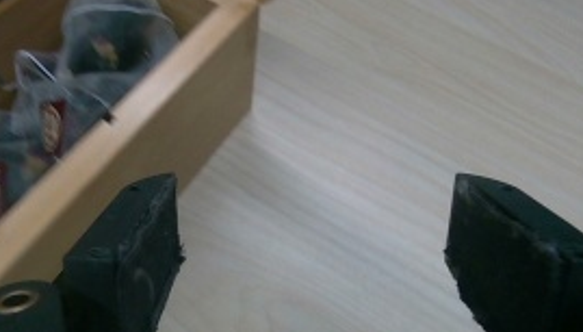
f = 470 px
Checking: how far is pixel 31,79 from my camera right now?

Approximately 18.2 centimetres.

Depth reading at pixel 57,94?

The camera is 16.6 centimetres from pixel 57,94.

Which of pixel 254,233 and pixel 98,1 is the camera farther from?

Pixel 254,233 is further.

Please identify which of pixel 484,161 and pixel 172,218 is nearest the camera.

pixel 172,218

